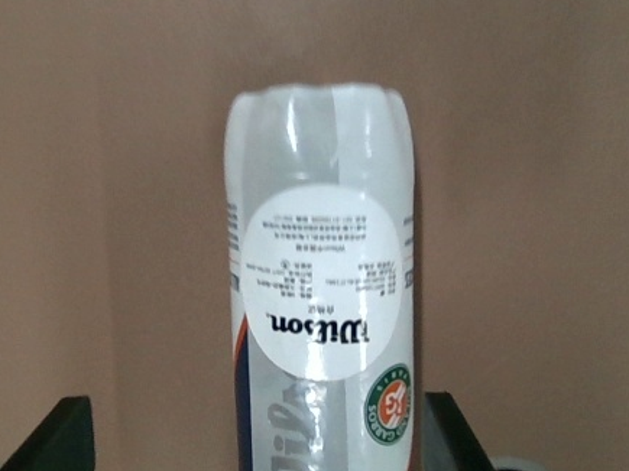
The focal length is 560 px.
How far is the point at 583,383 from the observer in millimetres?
267

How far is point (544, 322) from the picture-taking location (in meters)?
0.261

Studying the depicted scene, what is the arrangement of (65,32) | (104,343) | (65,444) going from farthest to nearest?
(104,343) > (65,32) > (65,444)

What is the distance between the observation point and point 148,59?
0.258 metres

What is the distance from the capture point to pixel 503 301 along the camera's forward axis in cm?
26.1

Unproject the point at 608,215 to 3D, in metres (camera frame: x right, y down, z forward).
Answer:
(0.129, -0.009, 0.250)

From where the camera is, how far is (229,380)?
0.926 ft

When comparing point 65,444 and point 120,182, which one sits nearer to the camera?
point 65,444

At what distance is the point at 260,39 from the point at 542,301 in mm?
176

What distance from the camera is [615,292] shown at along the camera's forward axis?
256 millimetres

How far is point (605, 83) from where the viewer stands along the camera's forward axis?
0.796 ft

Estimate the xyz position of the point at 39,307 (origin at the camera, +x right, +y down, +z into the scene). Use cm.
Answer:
(-14.3, 3.7, 28.7)

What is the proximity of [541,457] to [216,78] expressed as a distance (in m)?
0.235

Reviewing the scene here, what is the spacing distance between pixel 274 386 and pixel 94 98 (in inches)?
6.29

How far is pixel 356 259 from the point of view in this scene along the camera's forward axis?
0.686 ft

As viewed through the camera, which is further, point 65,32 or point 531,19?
point 65,32

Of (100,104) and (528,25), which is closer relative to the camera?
(528,25)

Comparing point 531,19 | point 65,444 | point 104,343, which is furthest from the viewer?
point 104,343

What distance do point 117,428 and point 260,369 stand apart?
4.63 inches

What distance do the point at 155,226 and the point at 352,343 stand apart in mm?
117

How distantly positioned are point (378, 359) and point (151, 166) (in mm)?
139

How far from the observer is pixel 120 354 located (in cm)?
28.5

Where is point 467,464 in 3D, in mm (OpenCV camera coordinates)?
(31, 47, 119)
